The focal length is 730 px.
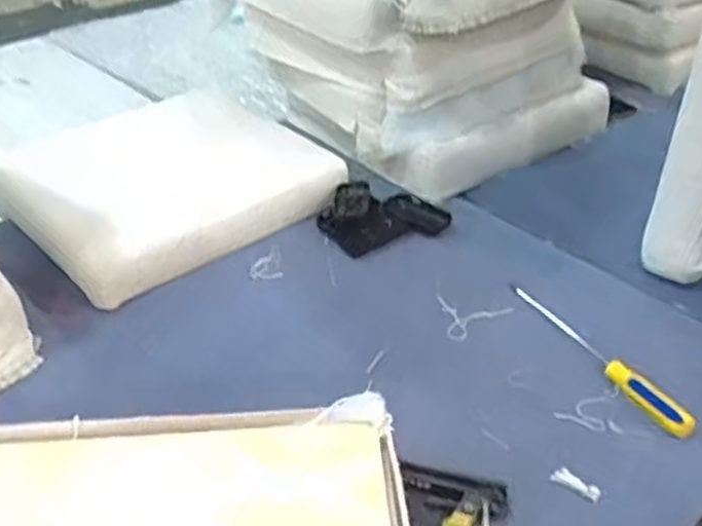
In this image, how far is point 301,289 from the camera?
1.009m

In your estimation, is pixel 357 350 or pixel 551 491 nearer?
pixel 551 491

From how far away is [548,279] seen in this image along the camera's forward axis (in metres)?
1.041

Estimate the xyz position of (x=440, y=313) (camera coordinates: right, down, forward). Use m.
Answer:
(0.119, 0.068, 0.980)

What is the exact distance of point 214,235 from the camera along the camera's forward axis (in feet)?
3.426

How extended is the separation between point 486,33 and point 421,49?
0.111 m

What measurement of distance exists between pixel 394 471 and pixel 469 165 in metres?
0.711

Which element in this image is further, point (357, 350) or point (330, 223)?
point (330, 223)

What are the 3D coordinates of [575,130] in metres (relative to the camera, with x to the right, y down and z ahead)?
(0.411, -0.242, 1.346)

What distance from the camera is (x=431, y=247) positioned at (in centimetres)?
107.6

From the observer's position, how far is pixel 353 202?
3.706ft

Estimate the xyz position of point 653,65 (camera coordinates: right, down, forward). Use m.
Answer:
(0.679, -0.445, 1.650)

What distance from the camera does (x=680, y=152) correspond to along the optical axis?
951 millimetres

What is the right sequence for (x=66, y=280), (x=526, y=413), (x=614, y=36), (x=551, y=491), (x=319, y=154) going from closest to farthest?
(x=551, y=491) → (x=526, y=413) → (x=66, y=280) → (x=319, y=154) → (x=614, y=36)

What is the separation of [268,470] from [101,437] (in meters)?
0.161

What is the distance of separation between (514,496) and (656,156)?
2.457 ft

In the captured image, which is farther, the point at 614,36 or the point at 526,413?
the point at 614,36

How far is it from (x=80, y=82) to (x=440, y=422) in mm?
1599

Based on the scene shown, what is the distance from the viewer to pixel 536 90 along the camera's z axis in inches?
50.50

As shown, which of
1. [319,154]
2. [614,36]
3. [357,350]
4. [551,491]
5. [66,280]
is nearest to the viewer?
[551,491]

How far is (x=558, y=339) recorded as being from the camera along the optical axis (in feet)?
3.064

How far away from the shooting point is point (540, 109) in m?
1.295

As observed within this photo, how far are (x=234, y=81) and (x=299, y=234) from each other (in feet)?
3.491
